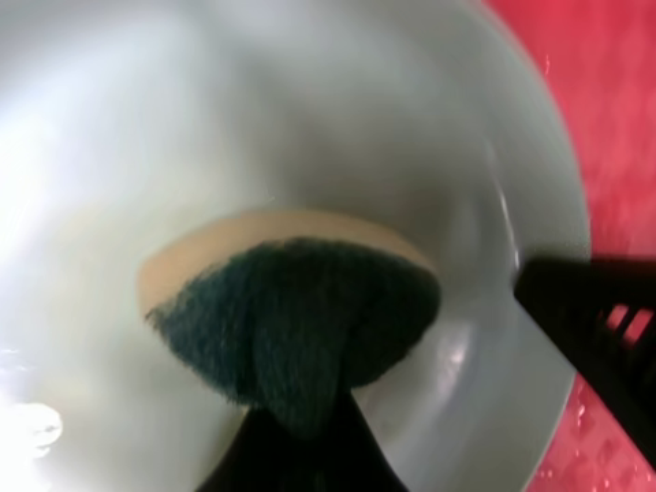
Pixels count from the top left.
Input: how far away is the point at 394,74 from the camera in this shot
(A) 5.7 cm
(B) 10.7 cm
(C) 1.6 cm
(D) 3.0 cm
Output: (B)
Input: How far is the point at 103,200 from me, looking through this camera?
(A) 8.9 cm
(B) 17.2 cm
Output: (A)
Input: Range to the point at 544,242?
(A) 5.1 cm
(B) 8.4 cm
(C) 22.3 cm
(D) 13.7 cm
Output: (D)
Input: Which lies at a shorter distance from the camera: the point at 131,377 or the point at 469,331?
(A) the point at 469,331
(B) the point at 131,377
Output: (B)
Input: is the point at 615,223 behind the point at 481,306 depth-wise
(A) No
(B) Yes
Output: (B)
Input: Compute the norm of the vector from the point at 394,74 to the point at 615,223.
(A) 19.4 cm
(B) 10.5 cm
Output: (B)
